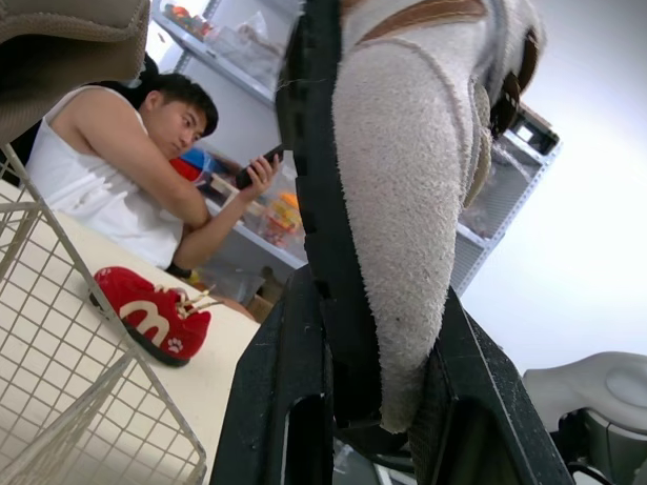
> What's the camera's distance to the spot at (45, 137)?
88.6 centimetres
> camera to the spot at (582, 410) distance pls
27.7 centimetres
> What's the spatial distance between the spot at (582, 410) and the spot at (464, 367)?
28.2 centimetres
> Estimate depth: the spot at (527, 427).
5.7 centimetres
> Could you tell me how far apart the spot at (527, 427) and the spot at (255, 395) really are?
3.9 centimetres
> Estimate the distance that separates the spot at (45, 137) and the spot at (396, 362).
105.6 centimetres
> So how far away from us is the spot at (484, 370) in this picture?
6.1 centimetres
